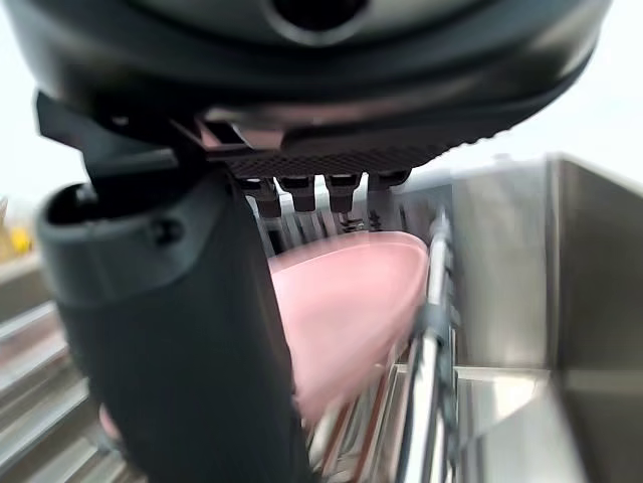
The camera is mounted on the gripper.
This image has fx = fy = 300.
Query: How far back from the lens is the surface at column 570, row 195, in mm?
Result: Maybe 203 millimeters.
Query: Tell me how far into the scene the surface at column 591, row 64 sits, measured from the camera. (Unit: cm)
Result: Roughly 29.5 centimeters.
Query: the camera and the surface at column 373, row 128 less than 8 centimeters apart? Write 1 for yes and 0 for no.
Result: 1
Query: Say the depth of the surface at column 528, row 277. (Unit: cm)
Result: Approximately 24.4 centimeters.
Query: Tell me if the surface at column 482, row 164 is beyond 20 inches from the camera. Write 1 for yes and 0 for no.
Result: 0
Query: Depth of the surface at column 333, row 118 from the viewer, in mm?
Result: It's about 54 millimeters away.
